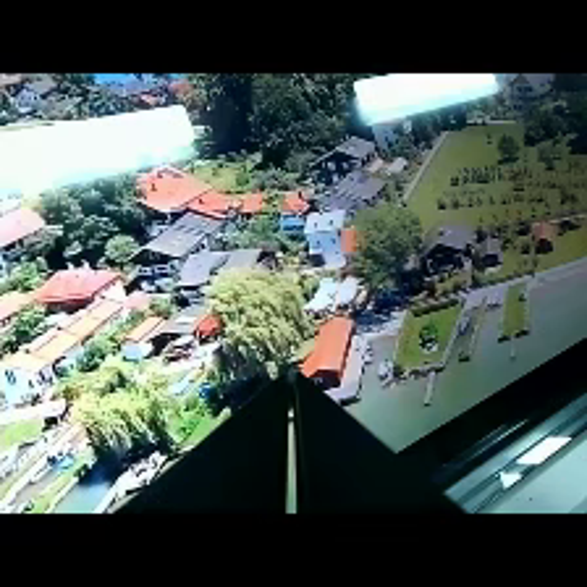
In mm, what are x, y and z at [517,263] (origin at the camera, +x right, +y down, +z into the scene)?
(284, -47, 732)

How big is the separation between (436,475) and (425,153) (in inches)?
13.54

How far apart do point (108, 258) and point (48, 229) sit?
50mm

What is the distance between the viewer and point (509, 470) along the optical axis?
695mm

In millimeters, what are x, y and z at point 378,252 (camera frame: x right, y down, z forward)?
(106, -51, 634)

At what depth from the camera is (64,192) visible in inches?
19.57

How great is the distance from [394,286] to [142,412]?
0.938 feet

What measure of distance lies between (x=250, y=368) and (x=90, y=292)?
0.486 feet

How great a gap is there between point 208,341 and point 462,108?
1.399 ft

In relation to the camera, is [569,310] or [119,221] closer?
[119,221]

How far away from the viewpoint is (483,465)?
0.68 m

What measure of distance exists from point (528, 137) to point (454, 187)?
0.16 metres

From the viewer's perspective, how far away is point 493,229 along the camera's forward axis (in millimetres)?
722

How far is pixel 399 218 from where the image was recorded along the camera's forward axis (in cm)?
65.4

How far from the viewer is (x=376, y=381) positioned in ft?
1.99

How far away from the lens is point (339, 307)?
0.60m

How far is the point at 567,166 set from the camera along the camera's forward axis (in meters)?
0.81

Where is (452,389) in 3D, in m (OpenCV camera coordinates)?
(0.185, 0.089, 0.654)

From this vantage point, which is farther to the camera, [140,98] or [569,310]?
[569,310]

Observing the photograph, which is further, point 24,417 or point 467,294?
point 467,294

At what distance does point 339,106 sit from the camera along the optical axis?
2.103 feet
